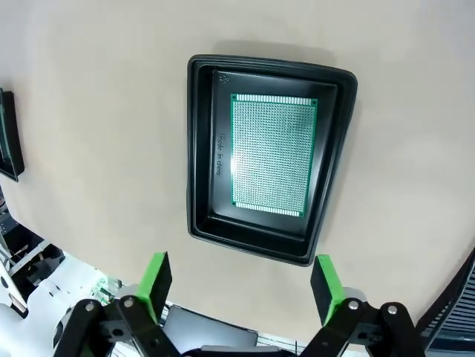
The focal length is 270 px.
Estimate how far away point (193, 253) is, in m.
0.342
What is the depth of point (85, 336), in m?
0.073
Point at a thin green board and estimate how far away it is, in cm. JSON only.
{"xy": [272, 126], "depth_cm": 24.0}
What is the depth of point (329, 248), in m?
0.278
